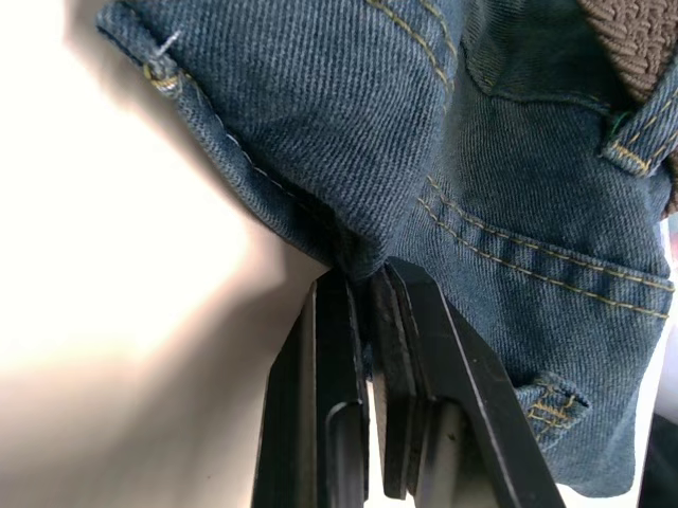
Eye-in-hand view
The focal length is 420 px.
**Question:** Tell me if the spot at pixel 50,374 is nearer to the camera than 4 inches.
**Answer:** yes

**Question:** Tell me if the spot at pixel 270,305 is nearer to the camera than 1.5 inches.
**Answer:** no

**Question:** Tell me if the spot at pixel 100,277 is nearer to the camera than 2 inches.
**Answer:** no

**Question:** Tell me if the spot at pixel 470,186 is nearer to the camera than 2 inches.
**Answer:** no

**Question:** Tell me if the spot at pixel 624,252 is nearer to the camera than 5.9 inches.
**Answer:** yes

